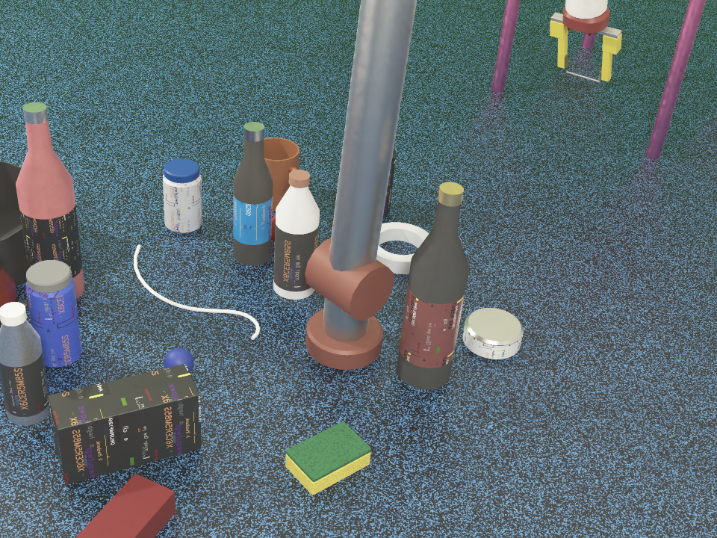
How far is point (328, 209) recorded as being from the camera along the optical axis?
1.702 metres

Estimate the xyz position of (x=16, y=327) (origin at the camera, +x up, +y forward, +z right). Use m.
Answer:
(-0.070, 1.163, -0.406)

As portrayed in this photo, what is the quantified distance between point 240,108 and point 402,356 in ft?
2.736

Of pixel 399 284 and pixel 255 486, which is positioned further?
pixel 399 284

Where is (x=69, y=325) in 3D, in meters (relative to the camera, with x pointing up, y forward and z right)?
(-0.074, 1.293, -0.381)

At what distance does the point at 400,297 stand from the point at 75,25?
1191 mm

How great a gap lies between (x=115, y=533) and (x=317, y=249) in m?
0.459

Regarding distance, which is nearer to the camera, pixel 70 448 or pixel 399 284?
pixel 70 448

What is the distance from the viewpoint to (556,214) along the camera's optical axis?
174.8 centimetres

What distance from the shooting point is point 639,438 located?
130.4 centimetres

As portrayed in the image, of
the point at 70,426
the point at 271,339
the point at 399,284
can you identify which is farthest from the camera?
the point at 399,284

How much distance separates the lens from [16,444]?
121.0 cm

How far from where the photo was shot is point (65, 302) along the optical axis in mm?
1268

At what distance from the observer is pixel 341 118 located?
1.982 metres

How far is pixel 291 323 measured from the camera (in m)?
1.443

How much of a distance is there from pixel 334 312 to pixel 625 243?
61.1cm

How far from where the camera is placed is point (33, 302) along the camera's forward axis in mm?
1260

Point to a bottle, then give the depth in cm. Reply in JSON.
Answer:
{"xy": [48, 200], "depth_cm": 133.1}
